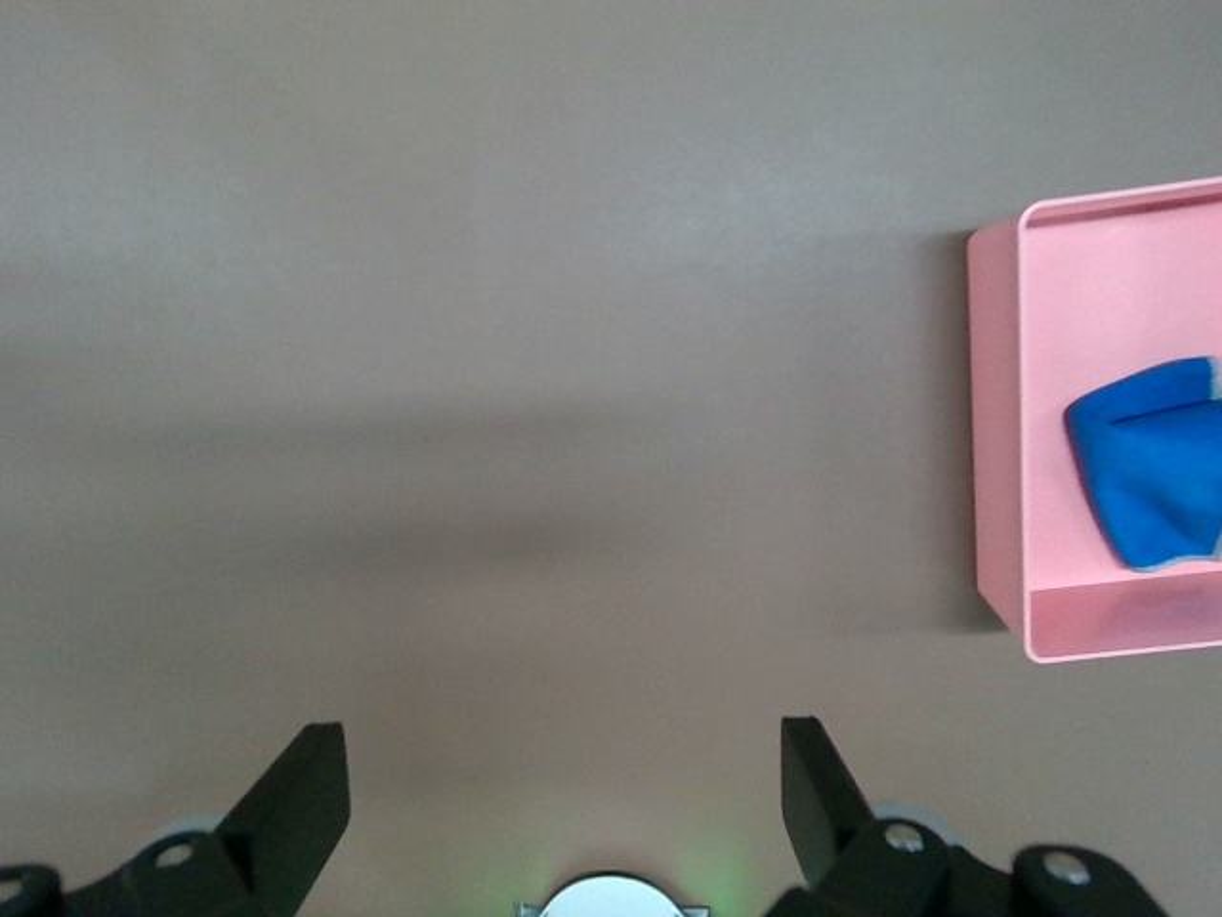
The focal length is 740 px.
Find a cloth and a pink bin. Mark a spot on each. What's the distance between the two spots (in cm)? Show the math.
Cloth: pixel (1146, 480), depth ≈ 56.3 cm
Pink bin: pixel (997, 440), depth ≈ 54.3 cm
Gap across the image ≈ 13.0 cm
Depth gap = 56.3 − 54.3 = 2.0 cm
Total distance = √(gap across the image² + depth gap²) = √(13.0² + 2.0²) = 13.2 cm
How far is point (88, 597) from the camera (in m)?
0.659
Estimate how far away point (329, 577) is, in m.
0.645
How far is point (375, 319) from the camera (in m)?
0.596
